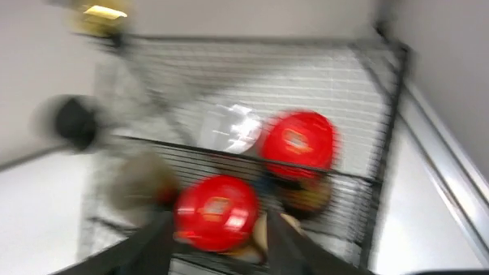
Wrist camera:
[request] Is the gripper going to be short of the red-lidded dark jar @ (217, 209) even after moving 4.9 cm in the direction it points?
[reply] yes
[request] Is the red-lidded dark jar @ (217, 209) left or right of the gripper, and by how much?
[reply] The horizontal offset in the image from the tool tip to the red-lidded dark jar @ (217, 209) is 0.5 cm to the left.
